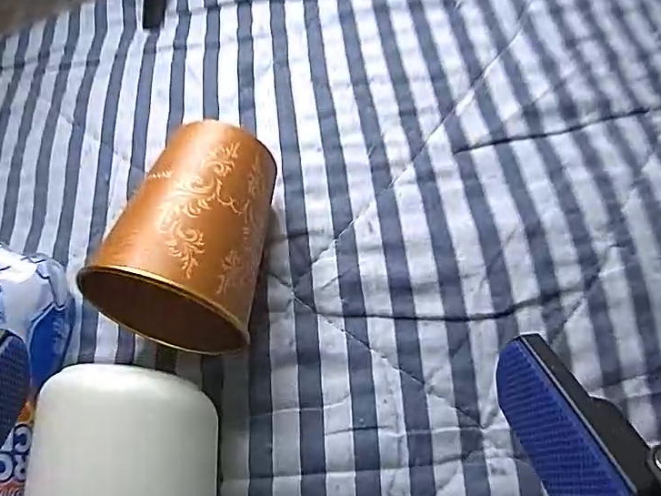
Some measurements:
Q1. What would the orange cup at (175, 271) measure tip to tip?
(A) 147 millimetres
(B) 102 millimetres
(C) 49 millimetres
(D) 70 millimetres
A1. B

Q2. I'd like to know the width of the orange cup at (175, 271).
(A) 62 millimetres
(B) 30 millimetres
A2. A

